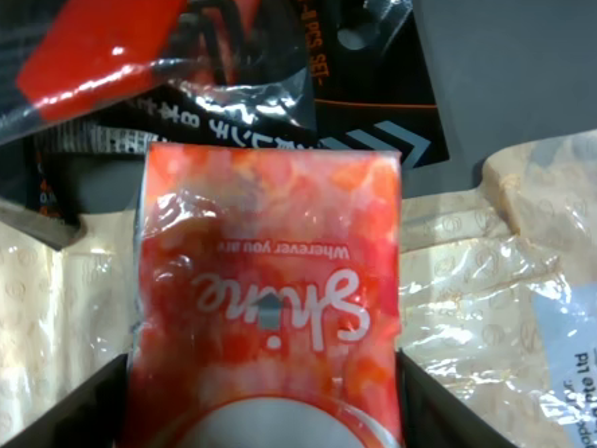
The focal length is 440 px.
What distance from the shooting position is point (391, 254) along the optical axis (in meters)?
0.08

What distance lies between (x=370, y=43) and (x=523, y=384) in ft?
0.30

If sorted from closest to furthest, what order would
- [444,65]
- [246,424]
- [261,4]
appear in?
1. [246,424]
2. [261,4]
3. [444,65]

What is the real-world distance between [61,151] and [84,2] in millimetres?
39

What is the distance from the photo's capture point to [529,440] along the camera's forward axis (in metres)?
0.10

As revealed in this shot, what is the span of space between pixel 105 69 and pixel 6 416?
0.09 meters

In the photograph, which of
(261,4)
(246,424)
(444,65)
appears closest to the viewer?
(246,424)

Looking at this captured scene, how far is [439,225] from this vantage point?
0.12m

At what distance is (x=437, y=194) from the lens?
0.410ft

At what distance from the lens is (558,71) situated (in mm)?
133

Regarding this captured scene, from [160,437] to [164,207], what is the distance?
39 millimetres

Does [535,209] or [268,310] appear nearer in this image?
[268,310]

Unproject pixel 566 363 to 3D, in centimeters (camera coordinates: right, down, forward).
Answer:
(6.1, 3.2, 10.5)

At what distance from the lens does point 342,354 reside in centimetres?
7.6

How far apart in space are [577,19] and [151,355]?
0.470 feet

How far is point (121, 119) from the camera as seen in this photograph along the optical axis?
0.337ft

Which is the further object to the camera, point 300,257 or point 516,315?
point 516,315

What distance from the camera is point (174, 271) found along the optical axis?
3.01 inches

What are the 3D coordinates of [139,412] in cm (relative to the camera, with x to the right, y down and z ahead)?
(-2.7, 3.2, 7.2)

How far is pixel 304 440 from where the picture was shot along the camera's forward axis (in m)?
0.07

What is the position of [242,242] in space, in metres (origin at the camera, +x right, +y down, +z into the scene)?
(-0.010, 0.003, 0.078)

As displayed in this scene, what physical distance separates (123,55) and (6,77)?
24 mm
